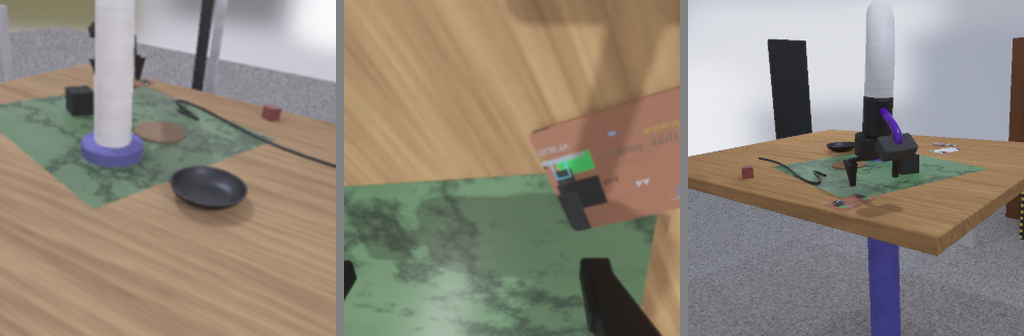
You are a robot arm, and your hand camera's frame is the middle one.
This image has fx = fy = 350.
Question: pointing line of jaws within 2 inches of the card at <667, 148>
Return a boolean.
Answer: false

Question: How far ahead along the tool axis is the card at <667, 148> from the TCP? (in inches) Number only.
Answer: 0.3

